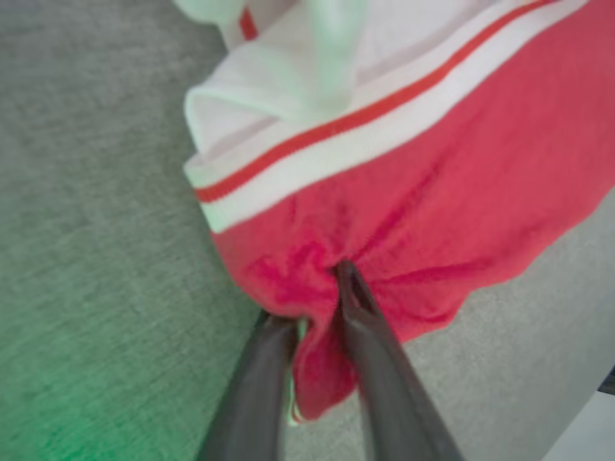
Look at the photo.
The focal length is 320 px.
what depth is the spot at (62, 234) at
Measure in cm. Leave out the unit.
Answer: 7.8
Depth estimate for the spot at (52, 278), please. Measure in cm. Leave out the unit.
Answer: 7.8
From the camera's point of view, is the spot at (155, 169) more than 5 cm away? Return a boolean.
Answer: True
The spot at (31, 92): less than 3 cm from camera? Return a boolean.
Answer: False
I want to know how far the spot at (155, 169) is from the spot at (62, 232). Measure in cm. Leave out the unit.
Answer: 2.6
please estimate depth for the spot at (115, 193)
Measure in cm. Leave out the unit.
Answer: 8.0
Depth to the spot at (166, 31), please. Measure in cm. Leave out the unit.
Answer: 7.8
